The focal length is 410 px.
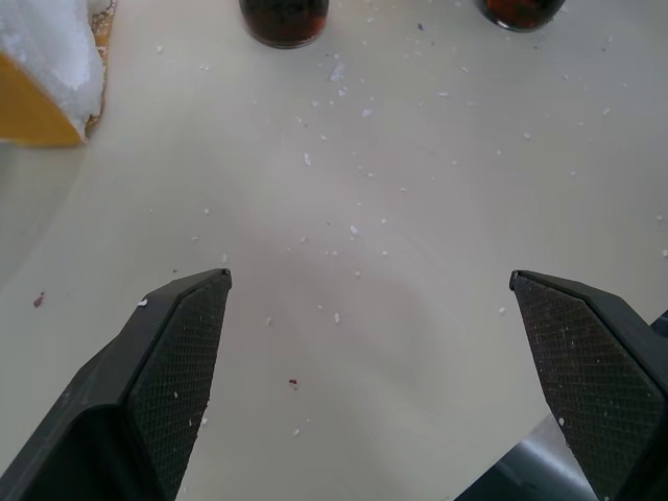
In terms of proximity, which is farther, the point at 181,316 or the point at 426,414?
the point at 426,414

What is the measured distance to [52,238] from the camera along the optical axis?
0.204 metres

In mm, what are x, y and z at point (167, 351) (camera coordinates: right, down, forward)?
(-27, 16, 67)

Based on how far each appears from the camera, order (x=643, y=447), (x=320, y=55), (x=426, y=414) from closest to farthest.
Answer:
(x=643, y=447) → (x=426, y=414) → (x=320, y=55)

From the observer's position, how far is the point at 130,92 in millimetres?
245

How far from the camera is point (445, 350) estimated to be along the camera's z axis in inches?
7.50

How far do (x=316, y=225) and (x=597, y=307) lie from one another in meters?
0.152

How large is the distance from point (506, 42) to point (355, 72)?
111mm

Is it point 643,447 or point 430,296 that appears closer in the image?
point 643,447

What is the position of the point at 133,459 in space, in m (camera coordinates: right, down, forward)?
(-0.030, 0.031, 0.061)

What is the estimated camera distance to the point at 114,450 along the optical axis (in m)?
0.059

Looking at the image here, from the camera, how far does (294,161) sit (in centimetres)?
22.8

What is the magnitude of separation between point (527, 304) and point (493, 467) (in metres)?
0.115

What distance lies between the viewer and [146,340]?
66mm

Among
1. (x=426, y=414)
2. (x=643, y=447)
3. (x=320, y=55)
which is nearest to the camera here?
(x=643, y=447)

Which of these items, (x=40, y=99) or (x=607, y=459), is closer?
(x=607, y=459)

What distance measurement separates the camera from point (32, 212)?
0.210 m

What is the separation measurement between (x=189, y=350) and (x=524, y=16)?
306 millimetres

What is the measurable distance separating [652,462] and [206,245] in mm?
185

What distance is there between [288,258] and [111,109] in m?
0.144

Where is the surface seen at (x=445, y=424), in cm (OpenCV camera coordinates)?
(4.8, 7.5, 17.9)

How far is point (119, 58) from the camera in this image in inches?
10.07

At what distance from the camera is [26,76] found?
189 millimetres
